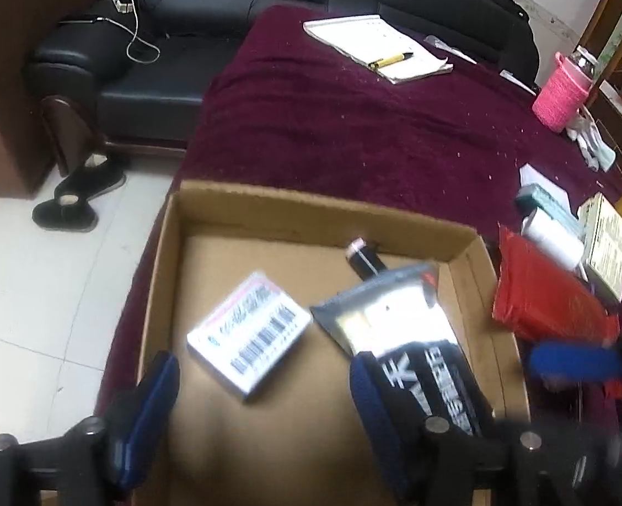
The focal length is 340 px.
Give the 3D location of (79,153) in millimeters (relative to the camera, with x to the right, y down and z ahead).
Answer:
(-853, -389, 1019)

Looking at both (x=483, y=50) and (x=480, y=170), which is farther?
(x=483, y=50)

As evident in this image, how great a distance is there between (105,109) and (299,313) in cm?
105.9

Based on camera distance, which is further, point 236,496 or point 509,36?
point 509,36

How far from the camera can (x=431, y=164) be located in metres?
0.32

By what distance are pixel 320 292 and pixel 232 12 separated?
1.28m

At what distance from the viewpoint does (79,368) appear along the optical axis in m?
0.77

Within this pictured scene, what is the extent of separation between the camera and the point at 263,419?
0.15m

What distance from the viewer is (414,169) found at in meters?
0.31

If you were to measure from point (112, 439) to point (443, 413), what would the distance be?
13.3 centimetres

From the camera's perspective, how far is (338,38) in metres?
0.43

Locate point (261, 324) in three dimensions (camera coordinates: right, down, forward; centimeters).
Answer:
(-2.1, 3.0, 14.1)

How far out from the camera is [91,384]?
758mm

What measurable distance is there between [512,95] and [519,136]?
0.579 feet

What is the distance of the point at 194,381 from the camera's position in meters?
0.15

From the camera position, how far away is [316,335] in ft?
0.60

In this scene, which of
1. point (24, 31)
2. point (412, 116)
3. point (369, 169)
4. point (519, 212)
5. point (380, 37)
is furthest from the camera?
point (24, 31)

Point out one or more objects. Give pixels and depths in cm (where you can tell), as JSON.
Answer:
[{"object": "pink cup", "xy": [562, 95]}, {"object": "white barcode box", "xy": [250, 333], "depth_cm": 13.7}, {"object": "black foil pouch", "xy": [399, 321], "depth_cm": 15.5}, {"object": "black sofa", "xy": [245, 1], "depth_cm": 101.7}, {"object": "small black tube", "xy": [363, 258], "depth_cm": 20.8}, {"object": "yellow pen", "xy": [391, 61], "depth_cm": 42.4}]
